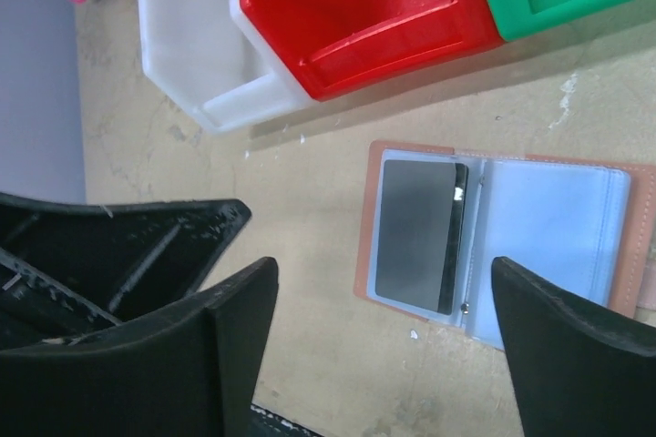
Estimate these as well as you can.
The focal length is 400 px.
Question: which way do i move the gripper sideways to get away from the red bin at column 347, row 43?
Answer: right

Question: The red bin at column 347, row 43 stays where it is. Does the white bin at column 215, row 67 need to be moved left or right to reach it?
Answer: right

Question: Would a robot that picked up the white bin at column 215, row 67 and carried it to the red bin at column 347, row 43 need to move it farther from the camera or closer to the camera?
Answer: closer

